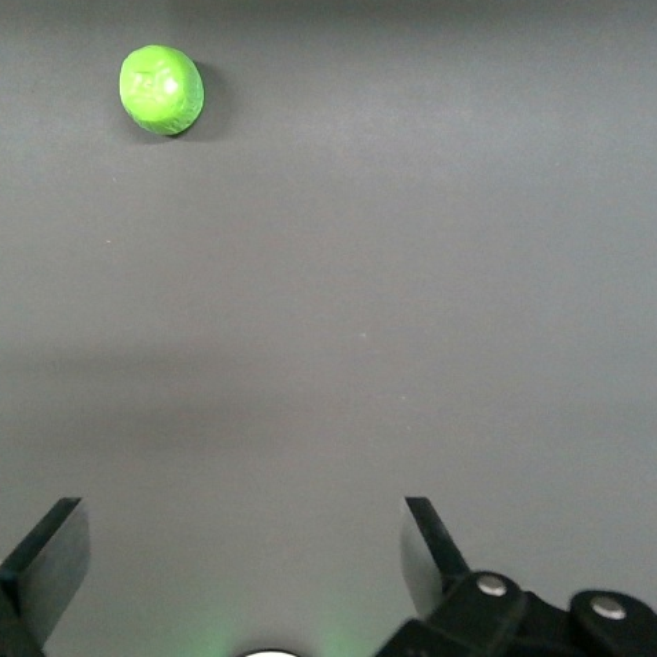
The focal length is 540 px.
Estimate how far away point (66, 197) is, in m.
0.552
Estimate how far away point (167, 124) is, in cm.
49.3
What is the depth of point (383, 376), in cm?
58.9
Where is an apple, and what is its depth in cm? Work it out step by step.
Position in the image: (163, 90)
Opposite edges: (161, 46), (161, 135)
Size in the image = 135 - 46 = 89 px
True size ≈ 7.6 cm
Distance = focal length × true size / size in the image = 540 × 7.6 / 89 = 46.1 cm
